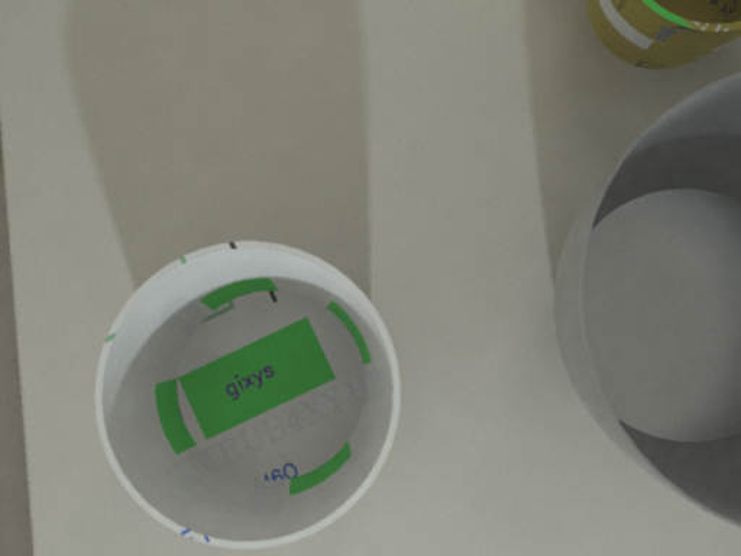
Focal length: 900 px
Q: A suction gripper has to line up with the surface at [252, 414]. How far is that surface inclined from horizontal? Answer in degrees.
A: 0
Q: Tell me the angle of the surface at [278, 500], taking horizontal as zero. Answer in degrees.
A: 82
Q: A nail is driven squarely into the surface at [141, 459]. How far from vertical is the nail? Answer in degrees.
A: 84
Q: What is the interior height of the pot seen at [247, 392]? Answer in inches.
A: 3.0
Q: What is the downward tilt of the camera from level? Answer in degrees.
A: 85
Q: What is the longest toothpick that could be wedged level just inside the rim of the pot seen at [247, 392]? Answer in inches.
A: 4.0
